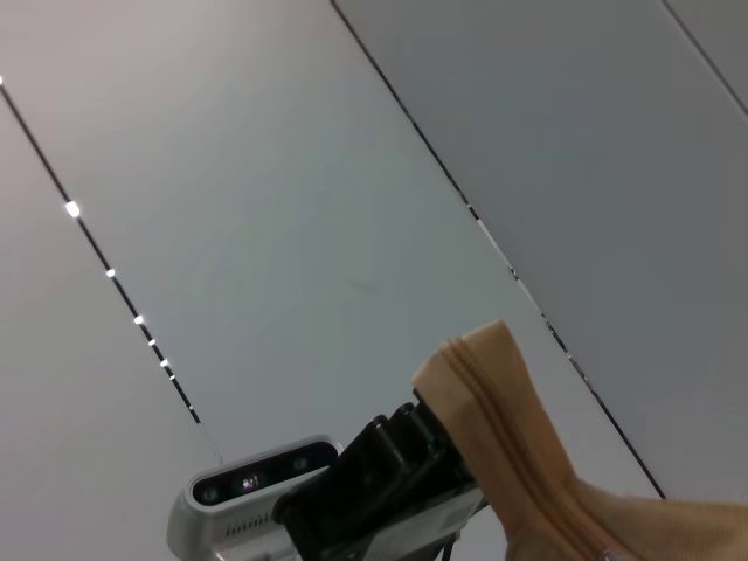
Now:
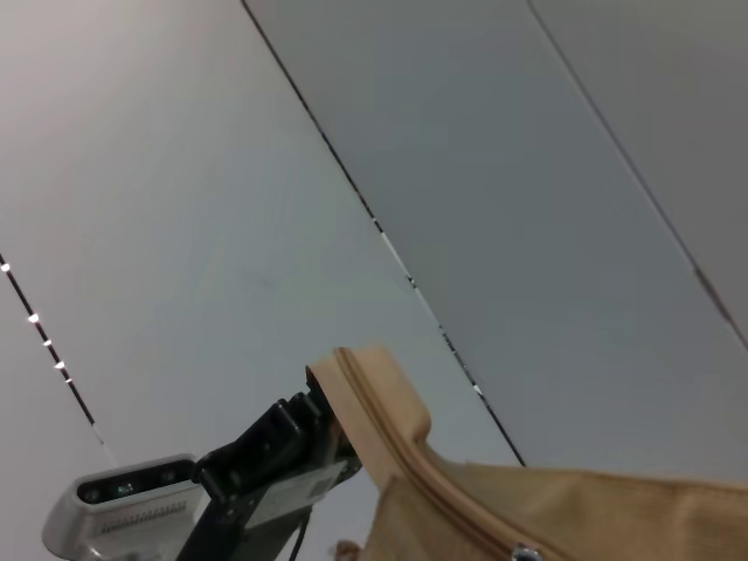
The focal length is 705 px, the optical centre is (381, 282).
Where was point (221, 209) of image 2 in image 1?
[314, 205]
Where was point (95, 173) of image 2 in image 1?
[191, 174]
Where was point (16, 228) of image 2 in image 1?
[119, 232]
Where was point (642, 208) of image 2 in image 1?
out of view
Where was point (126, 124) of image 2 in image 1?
[219, 123]
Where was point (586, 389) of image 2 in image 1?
[711, 388]
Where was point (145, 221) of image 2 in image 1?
[241, 220]
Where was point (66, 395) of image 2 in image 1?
[171, 395]
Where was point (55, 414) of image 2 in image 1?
[162, 414]
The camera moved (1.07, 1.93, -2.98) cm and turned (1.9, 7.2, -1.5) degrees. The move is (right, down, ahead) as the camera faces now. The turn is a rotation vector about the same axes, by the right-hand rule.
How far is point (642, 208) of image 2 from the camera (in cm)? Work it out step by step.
In image 1: out of view, so can't triangulate
Estimated depth ≈ 58.5 cm
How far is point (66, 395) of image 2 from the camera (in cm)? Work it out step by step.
In image 1: (171, 395)
Lens distortion: small
With the camera's turn undone = (171, 395) rotated by (-1.9, -7.2, 1.5) degrees = (65, 418)
Parallax in y = 418 − 395 = 23 px
Pixels from centre = 418 − 282 = 136 px
Depth = (focal length × move down − pixels from centre × move ahead) / parallax = (705 × 1.93 − 136 × (-2.98)) / 23 = (1360.65 − (-405.28)) / 23 = 1765.93 / 23 = 76.8 cm
